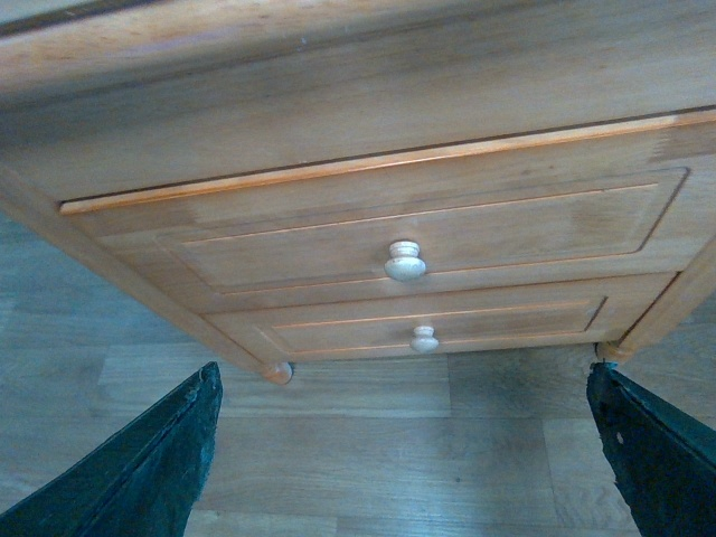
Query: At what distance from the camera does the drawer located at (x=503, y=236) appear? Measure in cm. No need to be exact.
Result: About 26 centimeters.
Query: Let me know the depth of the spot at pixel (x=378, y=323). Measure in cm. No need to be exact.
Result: That's 39 centimeters.
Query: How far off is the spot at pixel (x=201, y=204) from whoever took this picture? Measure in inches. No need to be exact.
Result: That's 9 inches.
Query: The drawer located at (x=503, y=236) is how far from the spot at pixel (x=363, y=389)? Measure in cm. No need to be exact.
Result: Estimated: 37 centimeters.
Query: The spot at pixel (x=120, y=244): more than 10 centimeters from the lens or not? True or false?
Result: True.
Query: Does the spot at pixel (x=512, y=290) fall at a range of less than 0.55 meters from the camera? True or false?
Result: True.
